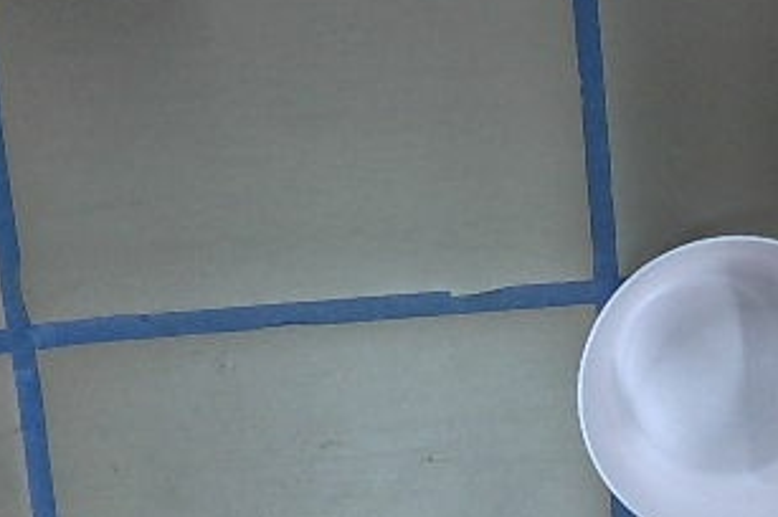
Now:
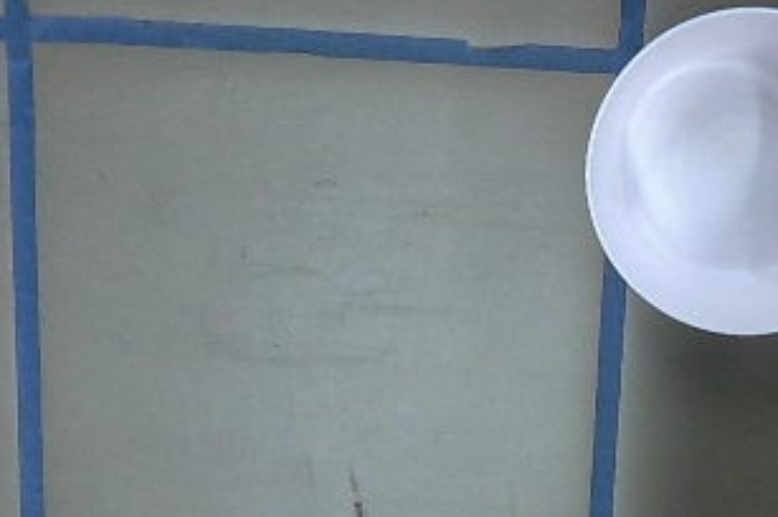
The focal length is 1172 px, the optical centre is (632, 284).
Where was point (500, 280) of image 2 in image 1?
[511, 513]
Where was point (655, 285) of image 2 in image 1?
[660, 508]
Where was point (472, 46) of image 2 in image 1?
[455, 296]
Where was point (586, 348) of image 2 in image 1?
out of view
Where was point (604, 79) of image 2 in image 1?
[585, 312]
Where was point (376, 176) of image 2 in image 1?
[378, 431]
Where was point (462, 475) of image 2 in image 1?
out of view
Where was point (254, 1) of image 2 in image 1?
[243, 283]
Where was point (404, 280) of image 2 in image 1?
out of view
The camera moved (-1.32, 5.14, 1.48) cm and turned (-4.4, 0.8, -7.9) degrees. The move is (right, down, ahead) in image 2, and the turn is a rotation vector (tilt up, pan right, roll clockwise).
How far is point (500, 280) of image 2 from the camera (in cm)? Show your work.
In image 1: (511, 513)
Lens distortion: small
With the camera's turn undone = (511, 513) rotated by (4.4, -0.8, 7.9) degrees = (472, 402)
Shift in y = 402 − 280 = 122 px
Pixels from centre = 402 − 284 = 118 px
Depth = (focal length × move down − pixels from centre × move ahead) ÷ shift = (1172 × 5.14 − 118 × 1.48) ÷ 122 = (6024.08 − 174.64) ÷ 122 = 5849.44 ÷ 122 = 47.9 cm
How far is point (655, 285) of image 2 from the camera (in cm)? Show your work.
In image 1: (660, 508)
Lens distortion: small
With the camera's turn undone = (660, 508) rotated by (4.4, -0.8, 7.9) degrees = (619, 417)
Shift in y = 417 − 285 = 132 px
Pixels from centre = 417 − 284 = 133 px
Depth = (focal length × move down − pixels from centre × move ahead) ÷ shift = (1172 × 5.14 − 133 × 1.48) ÷ 132 = (6024.08 − 196.84) ÷ 132 = 5827.24 ÷ 132 = 44.1 cm
